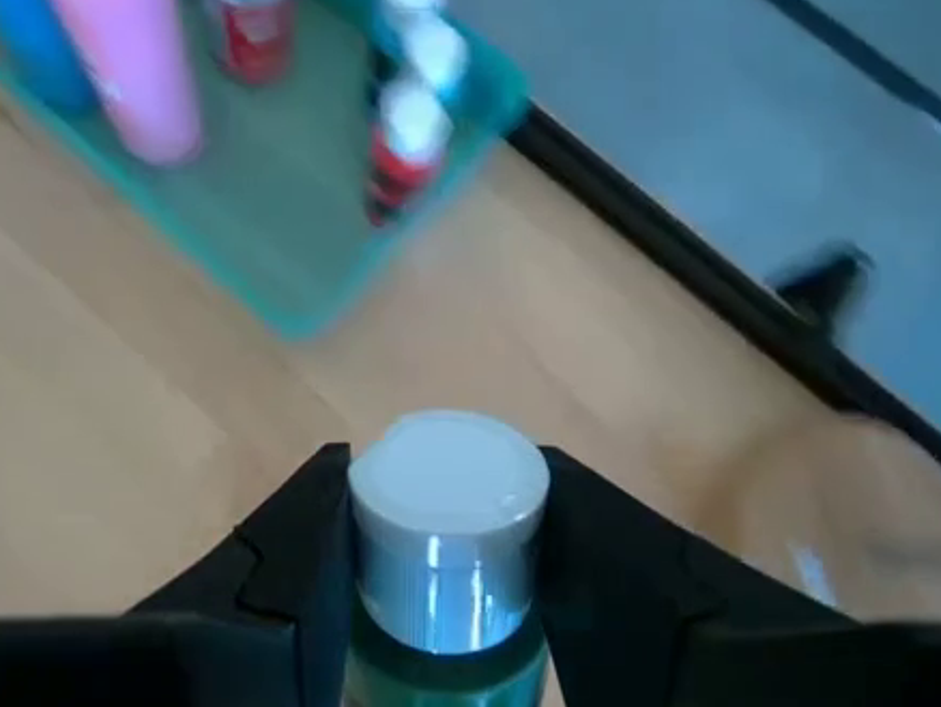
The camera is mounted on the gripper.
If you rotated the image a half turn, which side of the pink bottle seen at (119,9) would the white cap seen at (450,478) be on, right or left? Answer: left
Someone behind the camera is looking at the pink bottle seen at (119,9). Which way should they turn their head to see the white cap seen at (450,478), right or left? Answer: right
